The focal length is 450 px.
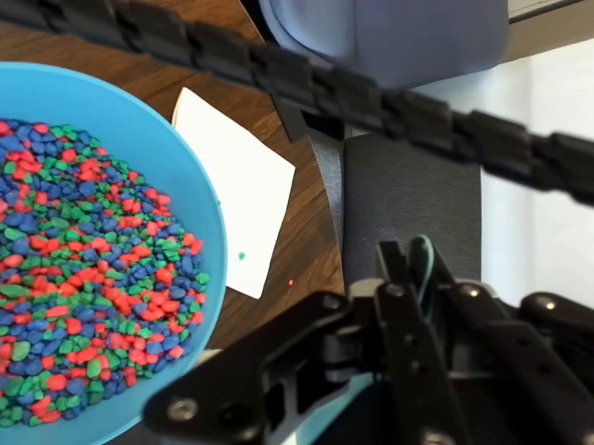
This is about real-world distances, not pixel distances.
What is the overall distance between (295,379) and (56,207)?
20.7cm

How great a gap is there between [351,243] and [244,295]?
1137 mm

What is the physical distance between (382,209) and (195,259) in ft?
3.91

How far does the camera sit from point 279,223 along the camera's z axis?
0.39m

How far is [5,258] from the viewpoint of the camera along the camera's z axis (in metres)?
0.23

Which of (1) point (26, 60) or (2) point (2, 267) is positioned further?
(1) point (26, 60)

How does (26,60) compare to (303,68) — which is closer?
(303,68)

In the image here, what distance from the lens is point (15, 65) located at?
19.9cm

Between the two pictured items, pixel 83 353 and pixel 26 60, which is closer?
pixel 83 353

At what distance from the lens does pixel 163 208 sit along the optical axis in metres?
0.28

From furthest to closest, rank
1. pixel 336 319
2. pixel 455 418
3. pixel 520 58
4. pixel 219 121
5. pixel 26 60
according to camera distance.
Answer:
pixel 520 58
pixel 219 121
pixel 26 60
pixel 336 319
pixel 455 418

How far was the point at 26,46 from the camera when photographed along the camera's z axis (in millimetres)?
262

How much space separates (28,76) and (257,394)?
18.7cm

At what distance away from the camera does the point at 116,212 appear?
10.63 inches

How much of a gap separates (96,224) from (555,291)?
4.806ft

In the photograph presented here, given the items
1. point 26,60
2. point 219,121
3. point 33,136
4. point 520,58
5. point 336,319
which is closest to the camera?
point 336,319

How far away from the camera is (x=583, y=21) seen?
144.2cm

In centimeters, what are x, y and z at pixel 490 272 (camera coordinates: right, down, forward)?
(65.6, 16.9, 150.4)

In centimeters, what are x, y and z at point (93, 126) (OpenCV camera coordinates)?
(-10.8, -5.1, 24.8)

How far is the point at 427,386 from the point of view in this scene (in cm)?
8.1

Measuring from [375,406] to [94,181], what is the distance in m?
0.23

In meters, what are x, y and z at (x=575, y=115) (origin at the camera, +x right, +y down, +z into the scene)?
(0.887, -0.343, 1.402)

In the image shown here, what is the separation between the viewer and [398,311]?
0.371 feet
